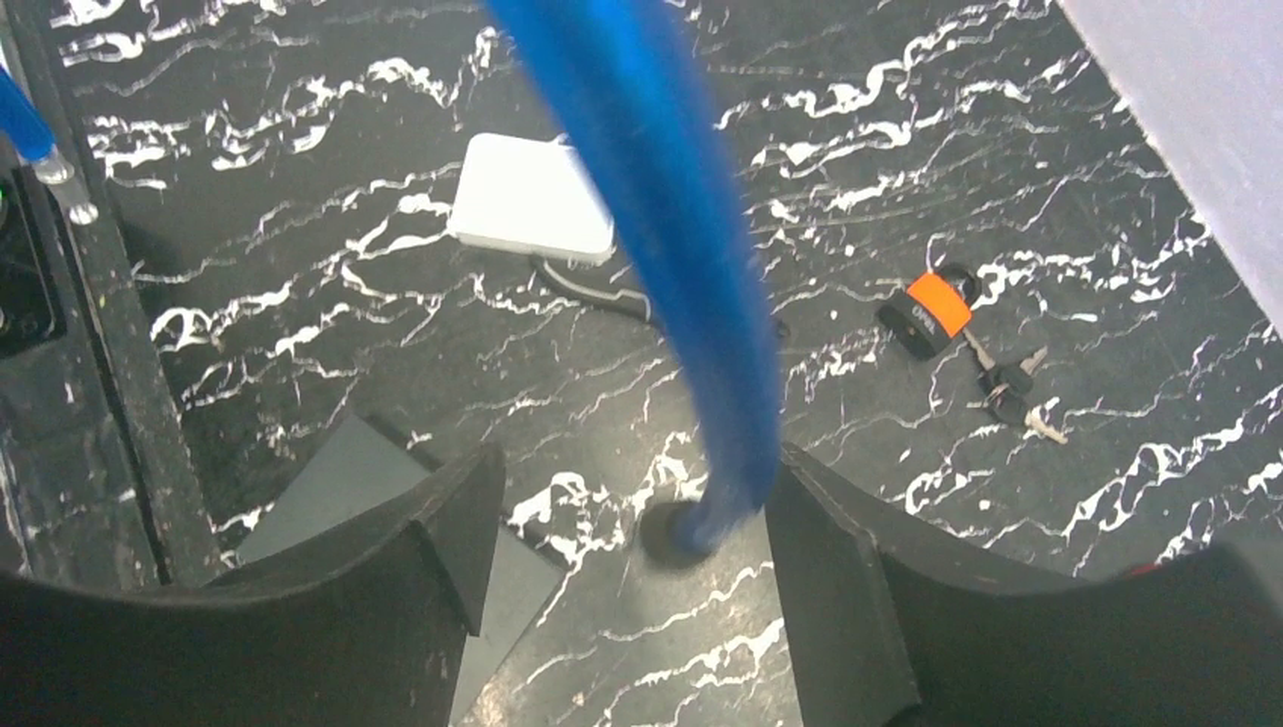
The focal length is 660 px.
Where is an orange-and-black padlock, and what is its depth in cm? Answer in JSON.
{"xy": [923, 314], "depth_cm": 42.1}
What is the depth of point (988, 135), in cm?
48.0
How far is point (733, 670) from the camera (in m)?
0.391
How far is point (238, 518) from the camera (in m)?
0.394
